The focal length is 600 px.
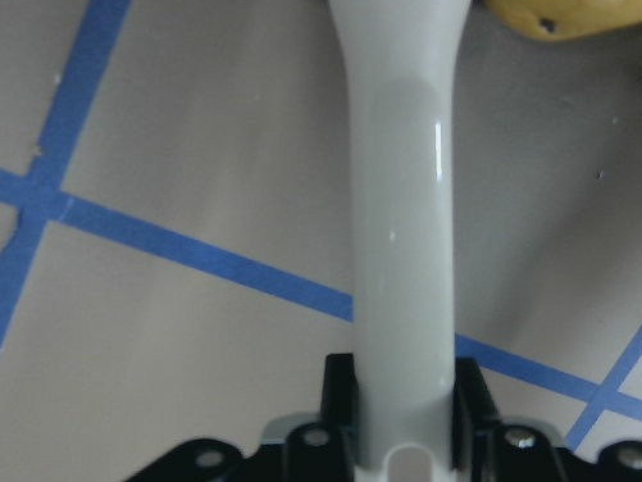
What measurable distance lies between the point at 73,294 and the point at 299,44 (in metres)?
0.11

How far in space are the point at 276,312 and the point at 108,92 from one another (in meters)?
0.09

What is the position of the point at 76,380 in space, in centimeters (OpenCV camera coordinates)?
(-8.4, 4.8, 21.2)

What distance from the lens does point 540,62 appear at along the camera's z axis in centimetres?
19.5

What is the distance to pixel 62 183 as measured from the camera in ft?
0.61

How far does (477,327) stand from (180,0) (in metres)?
0.15

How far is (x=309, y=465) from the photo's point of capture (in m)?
0.10

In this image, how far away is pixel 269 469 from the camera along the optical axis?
0.337ft

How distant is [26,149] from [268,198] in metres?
0.07

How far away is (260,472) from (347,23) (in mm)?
96

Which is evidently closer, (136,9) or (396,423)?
(396,423)

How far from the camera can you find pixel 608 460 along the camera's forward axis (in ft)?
0.34

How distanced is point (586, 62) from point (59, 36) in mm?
163

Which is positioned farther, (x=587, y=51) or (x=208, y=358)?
(x=208, y=358)

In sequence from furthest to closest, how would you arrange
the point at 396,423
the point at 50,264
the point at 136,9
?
1. the point at 50,264
2. the point at 136,9
3. the point at 396,423

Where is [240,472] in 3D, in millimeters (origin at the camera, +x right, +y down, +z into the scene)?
(-14, 41, 106)

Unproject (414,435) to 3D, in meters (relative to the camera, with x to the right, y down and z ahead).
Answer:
(0.022, 0.045, 0.137)

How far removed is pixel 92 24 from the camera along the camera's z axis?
0.563 ft

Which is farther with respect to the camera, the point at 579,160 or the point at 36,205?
the point at 579,160

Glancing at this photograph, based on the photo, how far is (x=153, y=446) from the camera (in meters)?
0.23

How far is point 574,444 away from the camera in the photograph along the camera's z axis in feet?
0.86

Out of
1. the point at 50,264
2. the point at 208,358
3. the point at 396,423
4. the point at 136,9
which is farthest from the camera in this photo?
the point at 208,358

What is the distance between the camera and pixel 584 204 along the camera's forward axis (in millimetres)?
217
